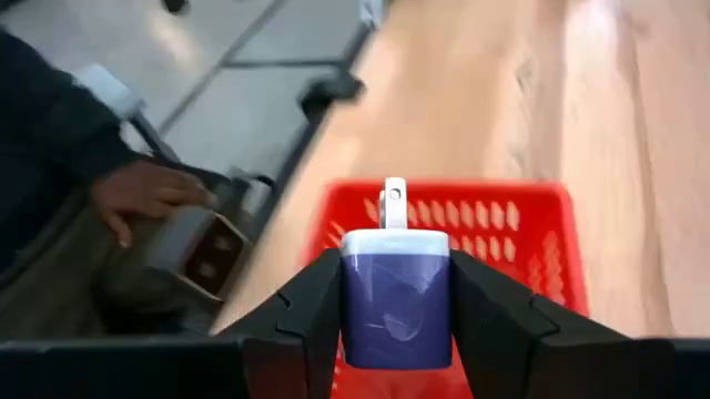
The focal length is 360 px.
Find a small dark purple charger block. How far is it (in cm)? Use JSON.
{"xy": [394, 302], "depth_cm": 8.8}
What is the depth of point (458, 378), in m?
0.167
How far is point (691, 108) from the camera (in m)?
0.219
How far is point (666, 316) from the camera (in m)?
0.159
